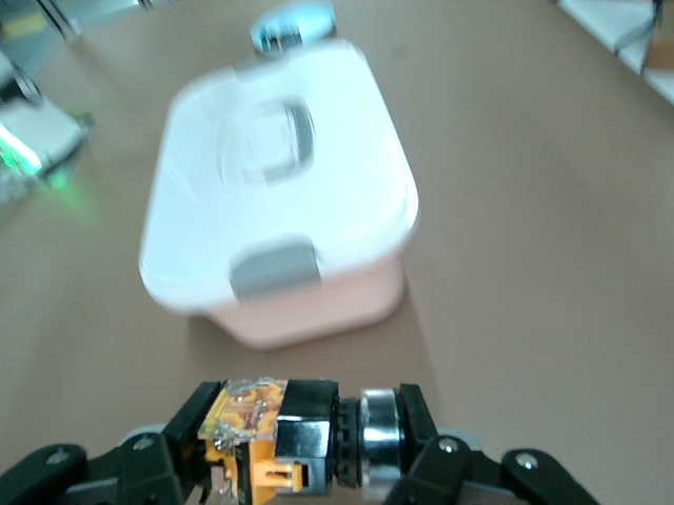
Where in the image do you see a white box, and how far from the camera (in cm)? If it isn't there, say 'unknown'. <279, 200>, 34 cm
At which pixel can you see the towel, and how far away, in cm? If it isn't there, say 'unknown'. unknown
